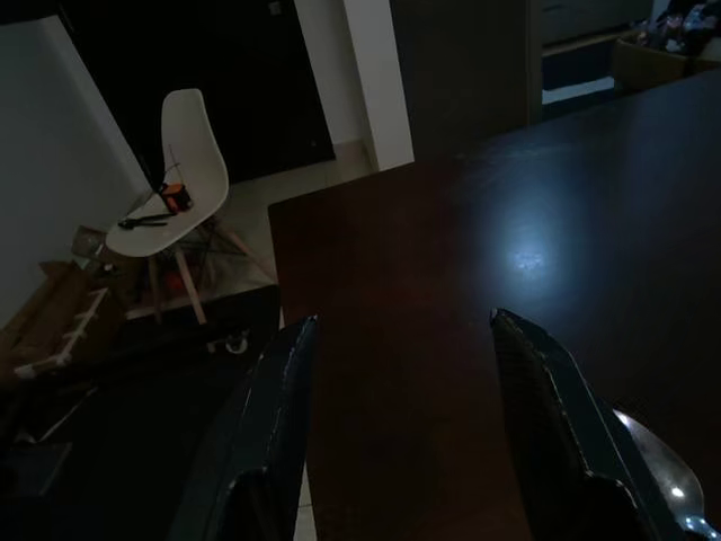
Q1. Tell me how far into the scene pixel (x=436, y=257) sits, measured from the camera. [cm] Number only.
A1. 45.9

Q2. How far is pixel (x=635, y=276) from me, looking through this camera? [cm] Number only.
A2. 37.2

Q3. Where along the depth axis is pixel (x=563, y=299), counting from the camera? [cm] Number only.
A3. 37.3

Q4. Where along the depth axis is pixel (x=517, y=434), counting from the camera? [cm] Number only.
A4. 9.0

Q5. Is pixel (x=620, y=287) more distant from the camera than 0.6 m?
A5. nope

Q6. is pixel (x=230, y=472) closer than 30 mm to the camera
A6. nope

